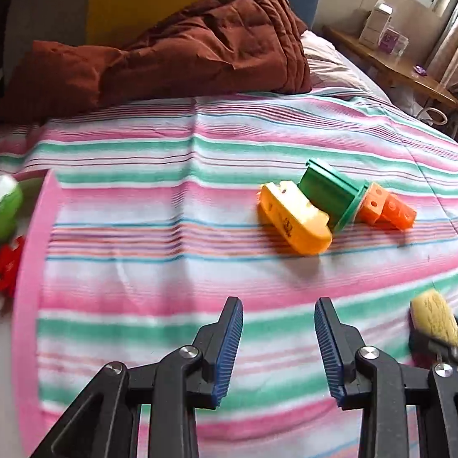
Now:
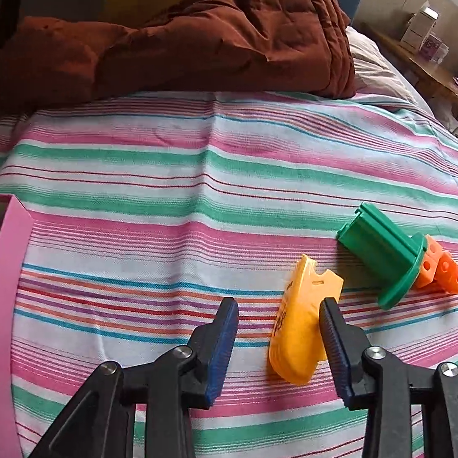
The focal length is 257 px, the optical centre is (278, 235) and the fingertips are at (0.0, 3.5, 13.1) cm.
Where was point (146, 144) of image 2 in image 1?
[146, 137]
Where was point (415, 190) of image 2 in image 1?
[365, 156]
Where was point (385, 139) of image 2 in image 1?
[337, 120]
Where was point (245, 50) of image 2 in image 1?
[216, 62]
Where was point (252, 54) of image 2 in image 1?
[221, 64]
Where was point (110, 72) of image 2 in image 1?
[111, 86]
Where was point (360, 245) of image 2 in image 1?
[314, 189]
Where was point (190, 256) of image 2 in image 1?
[187, 202]
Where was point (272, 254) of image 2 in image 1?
[249, 201]
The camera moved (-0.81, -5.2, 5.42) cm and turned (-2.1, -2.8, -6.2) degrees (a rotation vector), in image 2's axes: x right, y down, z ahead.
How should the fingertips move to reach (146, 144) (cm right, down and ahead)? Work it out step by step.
In image 1: (146, 137)
Lens distortion: too large to triangulate
Depth ≈ 17.4 cm
Right of the camera ≈ -10.4 cm
Down from the camera ≈ -7.2 cm
From the fingertips = (right, down, depth) − fingertips = (-10.4, -7.2, 17.4) − (0.0, 3.5, 13.1) = (-10.4, -10.7, 4.3) cm
Would closing now pinch that exact spot? no
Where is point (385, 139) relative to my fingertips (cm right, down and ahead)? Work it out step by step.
In image 1: (337, 120)
Lens distortion: too large to triangulate
Depth ≈ 27.8 cm
Right of the camera ≈ 13.0 cm
Down from the camera ≈ -11.8 cm
From the fingertips = (right, down, depth) − fingertips = (13.0, -11.8, 27.8) − (0.0, 3.5, 13.1) = (13.0, -15.3, 14.7) cm
Would closing now pinch that exact spot? no
